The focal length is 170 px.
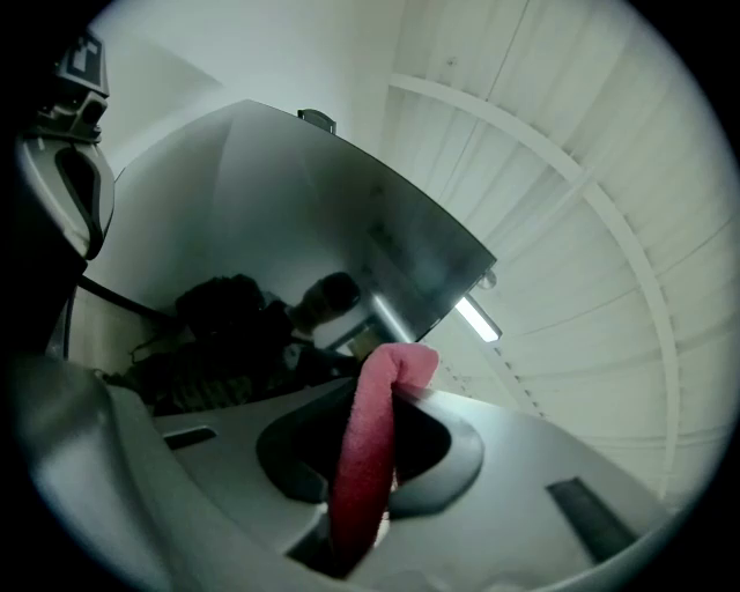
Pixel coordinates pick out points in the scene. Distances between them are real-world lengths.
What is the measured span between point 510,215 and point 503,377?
191.9cm

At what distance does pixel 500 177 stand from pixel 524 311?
108.1cm

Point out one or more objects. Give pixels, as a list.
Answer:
- cloth [370, 451]
- TV [289, 195]

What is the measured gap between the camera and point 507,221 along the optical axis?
1.000 meters

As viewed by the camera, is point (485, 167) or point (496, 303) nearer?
point (485, 167)

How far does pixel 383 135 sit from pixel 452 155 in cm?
63.1

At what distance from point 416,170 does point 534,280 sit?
1347mm

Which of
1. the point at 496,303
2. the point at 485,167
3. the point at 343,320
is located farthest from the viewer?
the point at 496,303

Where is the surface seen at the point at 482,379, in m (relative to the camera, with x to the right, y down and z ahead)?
(1.629, 1.264, 2.158)

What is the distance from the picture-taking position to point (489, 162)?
865mm

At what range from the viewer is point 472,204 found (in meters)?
1.154

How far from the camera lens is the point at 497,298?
140.1 centimetres

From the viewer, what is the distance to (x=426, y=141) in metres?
1.121

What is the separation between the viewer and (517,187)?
2.681ft

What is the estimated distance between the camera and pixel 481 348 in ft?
6.232

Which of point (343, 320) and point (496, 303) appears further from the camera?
point (496, 303)

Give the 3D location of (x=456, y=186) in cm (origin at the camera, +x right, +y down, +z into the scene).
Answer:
(66.9, -84.7, 117.8)

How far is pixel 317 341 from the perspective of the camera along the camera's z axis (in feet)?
0.430
